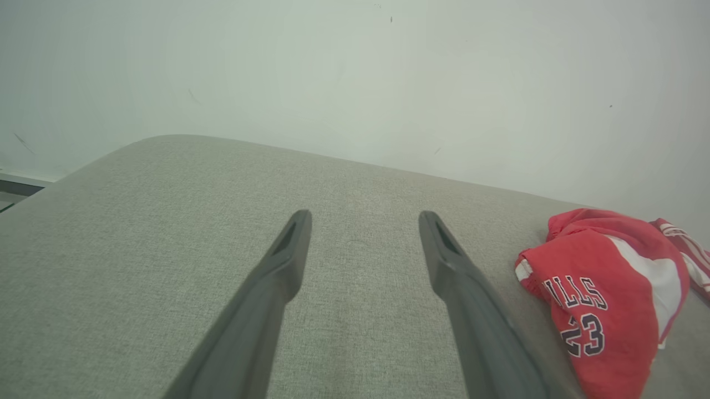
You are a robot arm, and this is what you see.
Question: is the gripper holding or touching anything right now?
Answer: no, nothing

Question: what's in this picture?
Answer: a red and white jersey-style garment lies crumpled on the right side of a grey surface, with two dark gripper fingers in the foreground.

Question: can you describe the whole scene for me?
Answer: two dark gripper fingers reach in from the bottom over a mostly empty grey, fabric-like surface. a crumpled red garment with white parts and the number 23 sits at the right edge. behind it all is a plain pale wall with a few small marks.

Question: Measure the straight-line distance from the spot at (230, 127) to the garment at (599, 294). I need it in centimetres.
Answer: 69.8 cm

